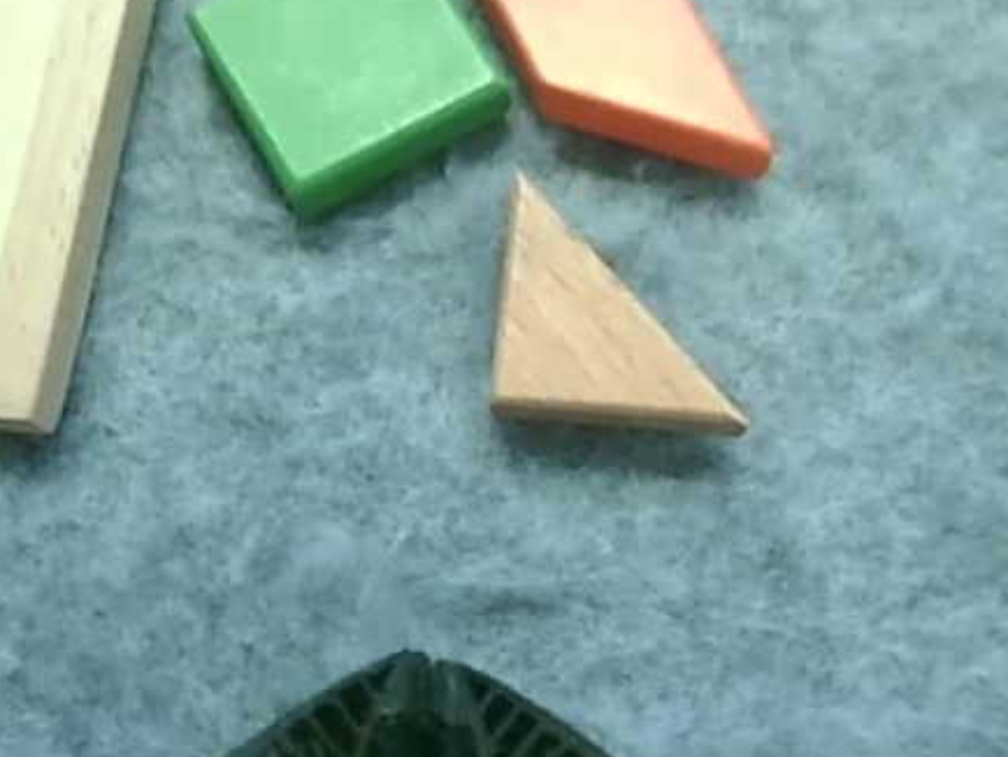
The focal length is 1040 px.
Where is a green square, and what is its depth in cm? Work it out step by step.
Pixel: (349, 66)
Edges: (243, 118), (455, 7)
Apparent span = sqrt((455 - 243)^2 + (118 - 7)^2) = 239 px
Physical span ≈ 3.5 cm
Depth = focal length * physical span / apparent span = 1040 * 3.5 / 239 = 15.2 cm
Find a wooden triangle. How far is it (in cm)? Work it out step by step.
Pixel: (588, 356)
Edges: (506, 417), (635, 299)
Apparent span = sqrt((635 - 506)^2 + (417 - 299)^2) = 175 px
Physical span ≈ 2.4 cm
Depth = focal length * physical span / apparent span = 1040 * 2.4 / 175 = 14.3 cm
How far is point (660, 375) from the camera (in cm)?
14.2
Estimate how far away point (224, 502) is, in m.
0.150
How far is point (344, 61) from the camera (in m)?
0.154
